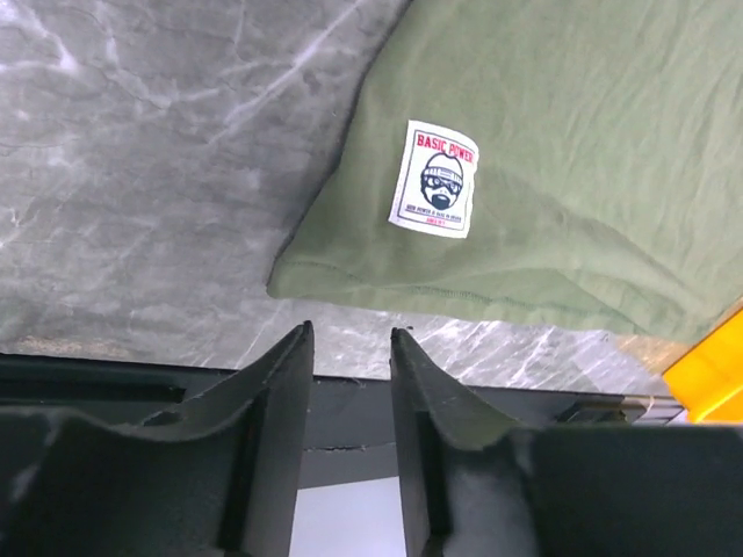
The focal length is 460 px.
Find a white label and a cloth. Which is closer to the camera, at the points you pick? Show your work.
White label: at (432, 203), depth ≈ 18.8 cm
Cloth: at (599, 107), depth ≈ 21.3 cm
Comparison: 18.8 < 21.3
Closer: white label
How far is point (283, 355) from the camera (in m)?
0.113
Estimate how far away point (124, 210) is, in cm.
15.6
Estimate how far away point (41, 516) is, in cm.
3.4
